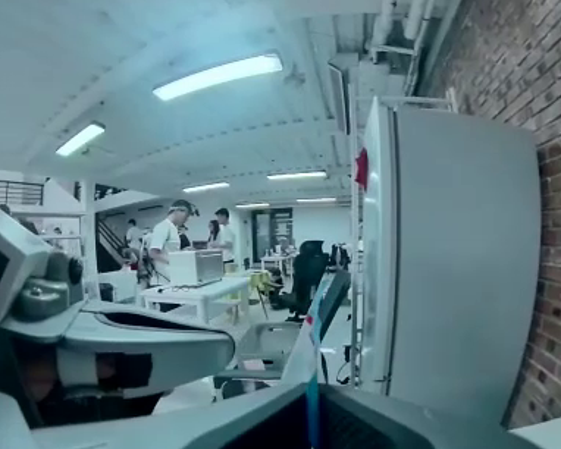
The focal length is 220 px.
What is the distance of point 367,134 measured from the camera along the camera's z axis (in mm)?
741

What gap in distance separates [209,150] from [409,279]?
4069 millimetres

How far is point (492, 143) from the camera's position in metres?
0.479

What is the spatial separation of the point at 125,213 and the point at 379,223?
6361mm

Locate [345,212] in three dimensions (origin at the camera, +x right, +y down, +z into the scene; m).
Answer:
(1.357, -0.291, 4.577)

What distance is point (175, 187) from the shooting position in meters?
4.777

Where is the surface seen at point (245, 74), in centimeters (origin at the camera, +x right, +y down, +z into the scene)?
(-30.4, -123.4, 173.8)

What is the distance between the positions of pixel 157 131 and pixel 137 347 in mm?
3943

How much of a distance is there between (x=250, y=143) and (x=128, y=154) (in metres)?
2.264

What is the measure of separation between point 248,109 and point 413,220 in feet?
9.585

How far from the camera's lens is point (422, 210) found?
52.3cm

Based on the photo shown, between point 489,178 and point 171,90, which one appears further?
point 171,90

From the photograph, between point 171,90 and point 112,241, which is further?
point 112,241

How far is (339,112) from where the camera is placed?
8.167 ft

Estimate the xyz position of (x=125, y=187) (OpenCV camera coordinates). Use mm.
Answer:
(-3465, -956, 4698)

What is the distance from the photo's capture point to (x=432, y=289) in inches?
19.42

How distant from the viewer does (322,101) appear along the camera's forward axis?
106.25 inches

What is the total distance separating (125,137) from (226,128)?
5.294ft

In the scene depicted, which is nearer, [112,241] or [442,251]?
[442,251]

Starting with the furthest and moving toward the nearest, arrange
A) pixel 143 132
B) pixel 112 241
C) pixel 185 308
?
pixel 112 241
pixel 143 132
pixel 185 308

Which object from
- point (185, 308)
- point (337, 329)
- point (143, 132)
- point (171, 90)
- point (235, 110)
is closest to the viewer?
point (185, 308)

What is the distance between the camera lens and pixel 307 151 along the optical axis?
13.470 ft

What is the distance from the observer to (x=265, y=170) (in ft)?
15.962
